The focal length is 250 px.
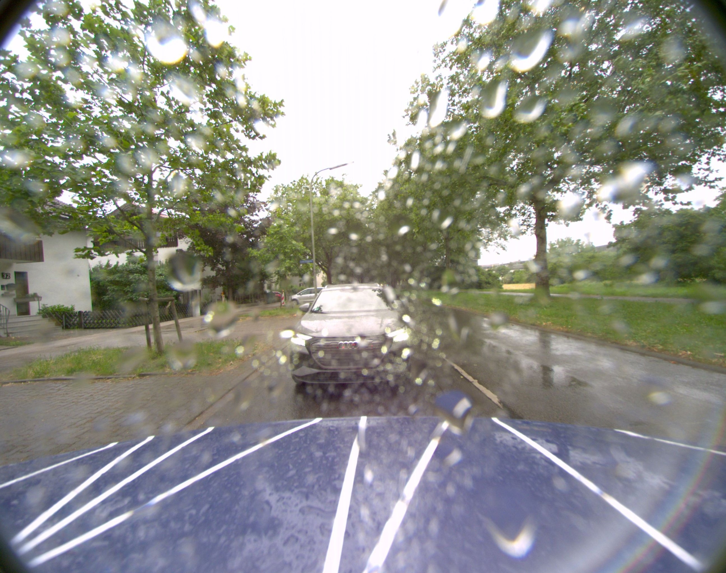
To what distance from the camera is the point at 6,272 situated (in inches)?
459

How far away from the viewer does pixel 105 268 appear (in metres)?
22.2

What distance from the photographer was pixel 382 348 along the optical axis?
3.51m

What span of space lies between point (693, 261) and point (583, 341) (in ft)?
81.4

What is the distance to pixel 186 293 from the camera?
23016mm

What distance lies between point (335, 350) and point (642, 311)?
11.2m

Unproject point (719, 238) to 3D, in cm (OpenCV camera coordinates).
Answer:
(2603, -373, 1867)

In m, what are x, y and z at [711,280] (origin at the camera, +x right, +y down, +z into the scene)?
(25.87, -0.66, 19.00)

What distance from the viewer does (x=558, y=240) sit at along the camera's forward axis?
72306mm

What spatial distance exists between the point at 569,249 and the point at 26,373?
89.3m

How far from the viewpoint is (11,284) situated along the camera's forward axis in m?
11.8

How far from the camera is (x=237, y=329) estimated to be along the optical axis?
11514 mm

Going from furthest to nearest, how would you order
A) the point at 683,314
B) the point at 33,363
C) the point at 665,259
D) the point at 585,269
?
the point at 585,269 → the point at 665,259 → the point at 683,314 → the point at 33,363

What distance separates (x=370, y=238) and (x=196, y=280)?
20.1m

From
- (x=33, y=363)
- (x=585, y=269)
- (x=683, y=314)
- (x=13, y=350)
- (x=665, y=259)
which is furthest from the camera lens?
(x=585, y=269)

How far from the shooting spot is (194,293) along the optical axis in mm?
24726

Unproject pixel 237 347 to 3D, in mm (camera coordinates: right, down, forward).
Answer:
(-3557, 1632, 7124)

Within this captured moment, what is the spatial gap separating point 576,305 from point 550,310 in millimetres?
1911

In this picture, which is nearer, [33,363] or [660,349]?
[660,349]

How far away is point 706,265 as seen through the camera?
743 inches

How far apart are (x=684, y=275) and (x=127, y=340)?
38339 millimetres

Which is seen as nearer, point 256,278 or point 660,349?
point 660,349

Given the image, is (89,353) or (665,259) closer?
(89,353)
